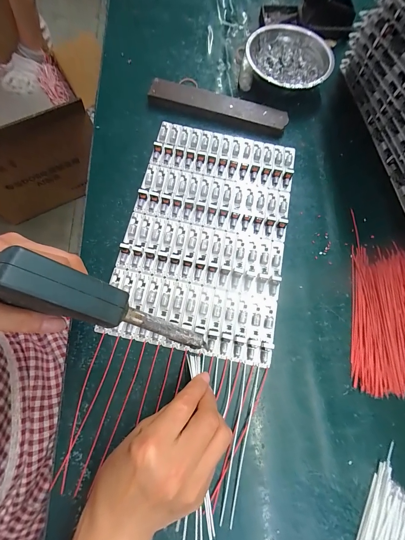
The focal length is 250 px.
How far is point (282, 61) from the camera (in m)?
0.355
